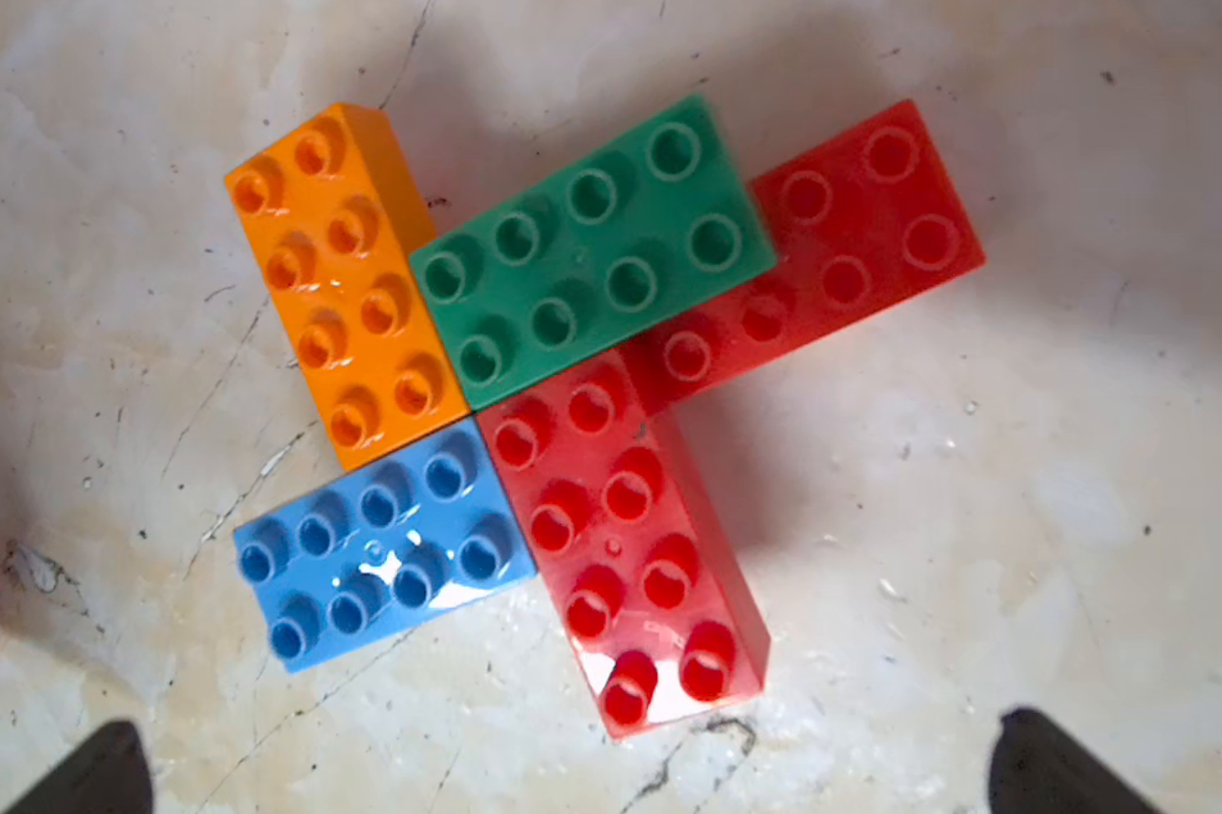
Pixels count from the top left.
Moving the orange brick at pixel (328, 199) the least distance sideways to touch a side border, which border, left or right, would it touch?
left
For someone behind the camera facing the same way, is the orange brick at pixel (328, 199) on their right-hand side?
no
